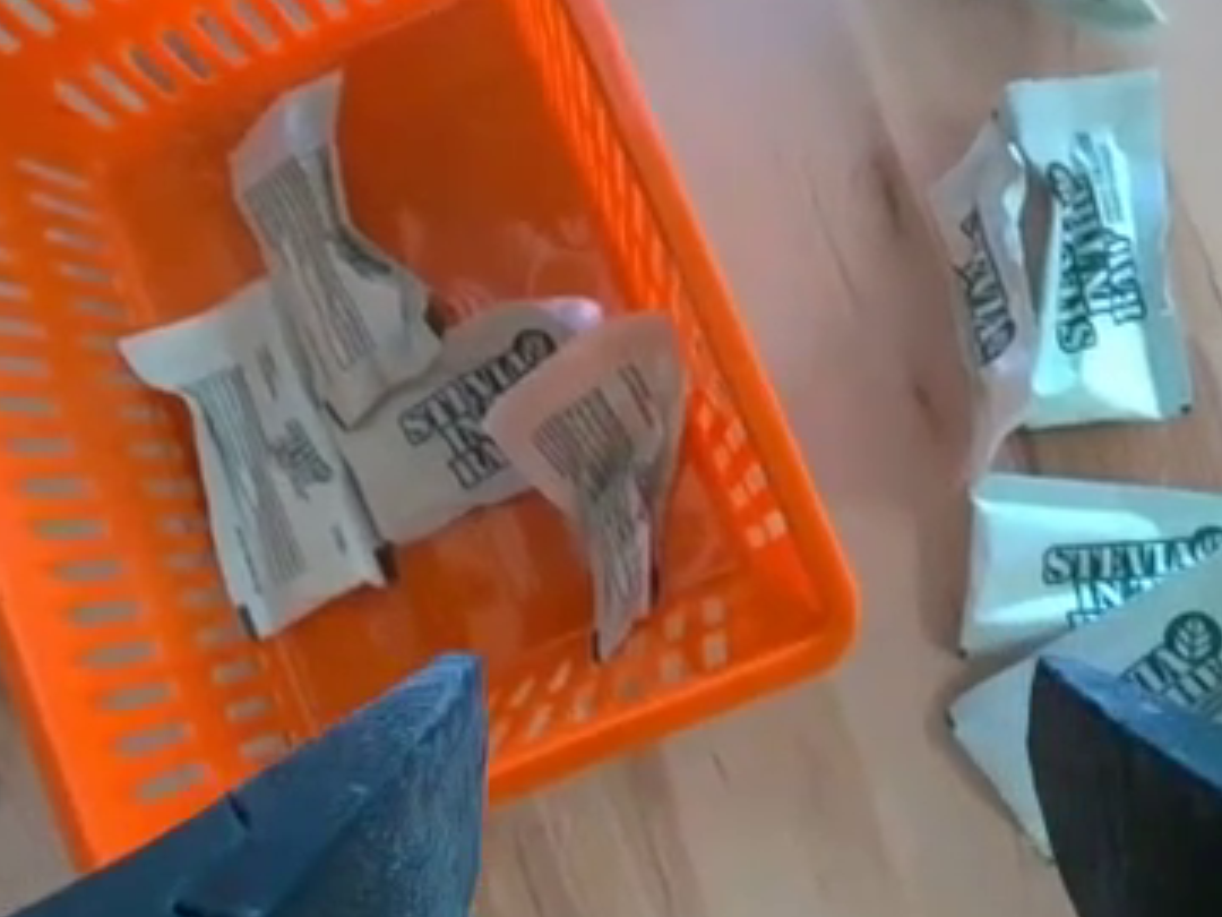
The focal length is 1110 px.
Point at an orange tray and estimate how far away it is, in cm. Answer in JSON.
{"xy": [45, 45], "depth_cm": 18.5}
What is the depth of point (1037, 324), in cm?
18.8
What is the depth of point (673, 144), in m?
0.206
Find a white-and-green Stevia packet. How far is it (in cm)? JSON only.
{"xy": [1084, 120], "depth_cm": 19.4}
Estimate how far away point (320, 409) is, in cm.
20.0
